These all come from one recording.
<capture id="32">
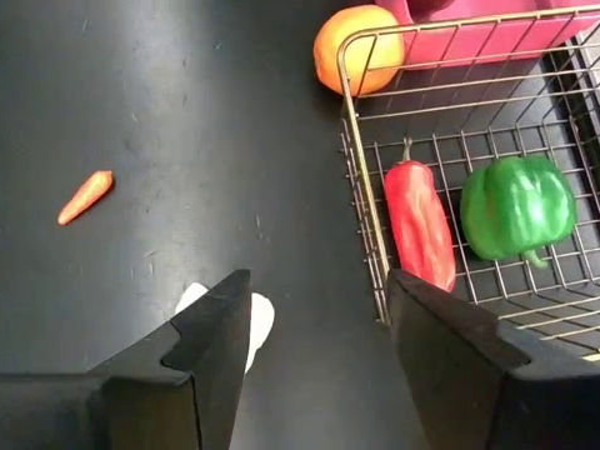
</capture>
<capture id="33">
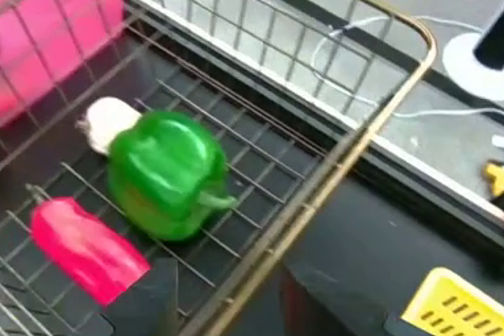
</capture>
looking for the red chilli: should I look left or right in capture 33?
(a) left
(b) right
a
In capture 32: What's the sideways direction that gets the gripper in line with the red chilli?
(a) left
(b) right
b
